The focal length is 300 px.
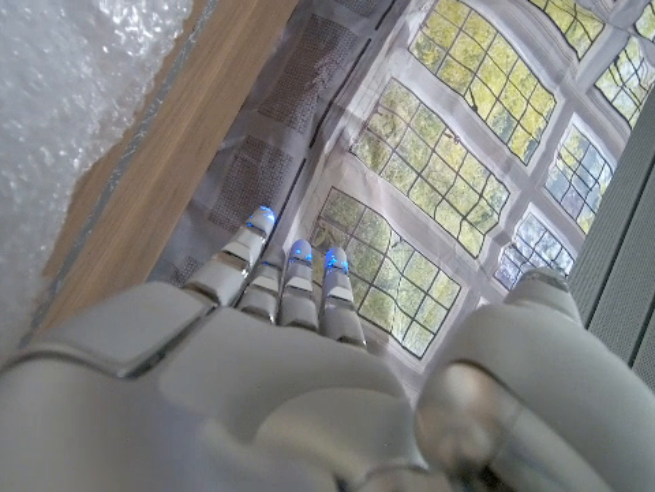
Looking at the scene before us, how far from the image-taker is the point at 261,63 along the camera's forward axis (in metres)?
0.554

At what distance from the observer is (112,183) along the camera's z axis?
11.75 inches

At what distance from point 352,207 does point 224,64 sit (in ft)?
0.894

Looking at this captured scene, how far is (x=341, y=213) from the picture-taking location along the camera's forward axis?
0.542 metres

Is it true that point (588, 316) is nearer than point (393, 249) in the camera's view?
No

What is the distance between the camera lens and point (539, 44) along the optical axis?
663 mm

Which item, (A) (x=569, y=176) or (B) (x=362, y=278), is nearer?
(B) (x=362, y=278)

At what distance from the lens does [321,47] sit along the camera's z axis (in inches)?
22.26

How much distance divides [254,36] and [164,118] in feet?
0.737

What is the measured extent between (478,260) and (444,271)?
9.1 cm

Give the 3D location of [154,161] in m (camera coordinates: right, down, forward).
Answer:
(-0.201, -0.090, 0.359)

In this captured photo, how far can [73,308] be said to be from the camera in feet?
1.121

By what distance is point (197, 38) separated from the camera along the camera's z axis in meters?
0.320

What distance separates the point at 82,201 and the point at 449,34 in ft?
2.185

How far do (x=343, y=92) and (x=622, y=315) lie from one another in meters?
1.349

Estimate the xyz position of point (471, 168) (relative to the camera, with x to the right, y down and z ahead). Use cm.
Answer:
(29.3, -14.3, 61.6)

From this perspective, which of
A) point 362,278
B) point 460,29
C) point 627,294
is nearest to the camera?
point 362,278

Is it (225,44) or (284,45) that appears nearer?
(225,44)

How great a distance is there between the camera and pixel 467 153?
61.3 cm

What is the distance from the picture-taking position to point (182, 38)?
11.56 inches

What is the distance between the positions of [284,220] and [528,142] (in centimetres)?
54.8

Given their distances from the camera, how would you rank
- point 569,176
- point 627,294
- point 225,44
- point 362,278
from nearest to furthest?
point 225,44 < point 362,278 < point 569,176 < point 627,294

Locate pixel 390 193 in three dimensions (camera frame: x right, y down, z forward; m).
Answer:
(0.117, -0.088, 0.558)
